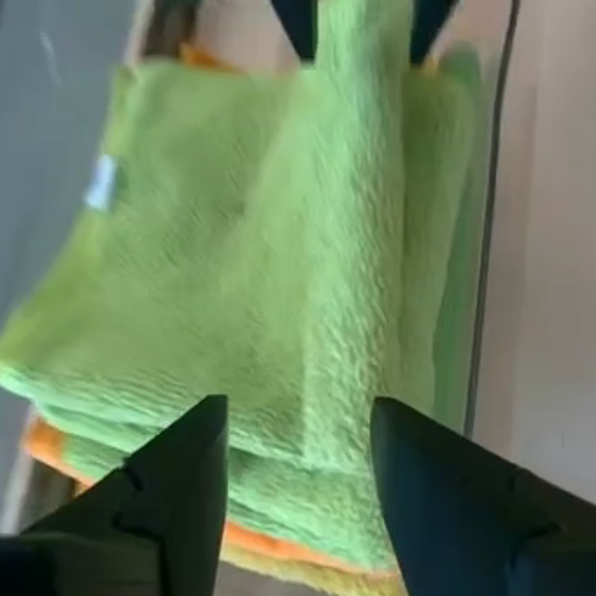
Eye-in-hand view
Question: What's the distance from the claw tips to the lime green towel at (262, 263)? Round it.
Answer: 9 centimeters

